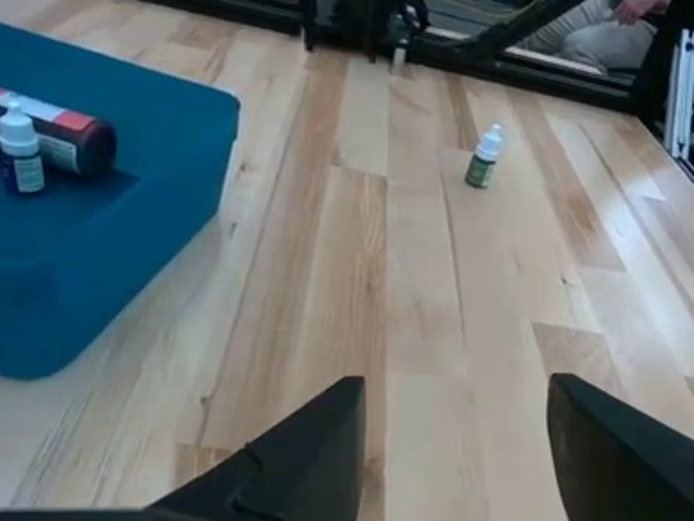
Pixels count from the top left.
How far ahead of the fingertips, in the direction they point, is the small bottle seen at [479, 172], in mm? Just the number. 375
gripper to the small bottle seen at [479, 172]: go left or go right? right
